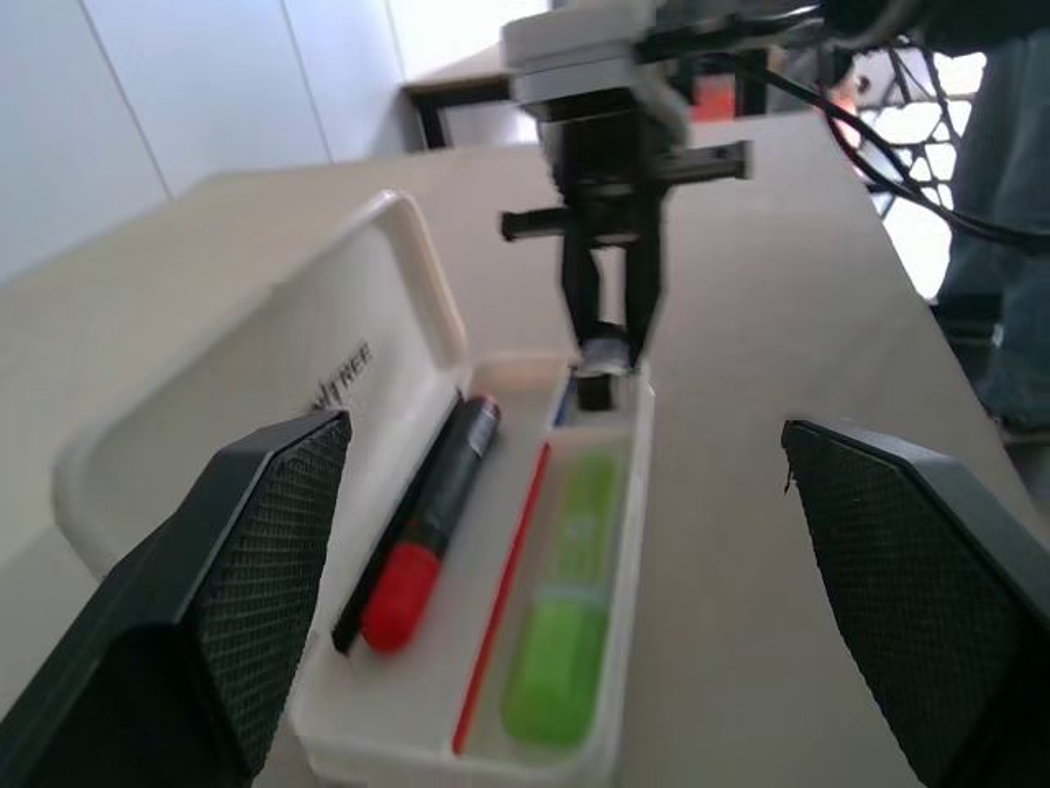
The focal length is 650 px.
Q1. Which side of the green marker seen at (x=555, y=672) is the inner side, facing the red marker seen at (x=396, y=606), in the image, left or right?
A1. Left

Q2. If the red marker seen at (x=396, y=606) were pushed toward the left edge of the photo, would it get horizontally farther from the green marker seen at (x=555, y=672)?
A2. Yes

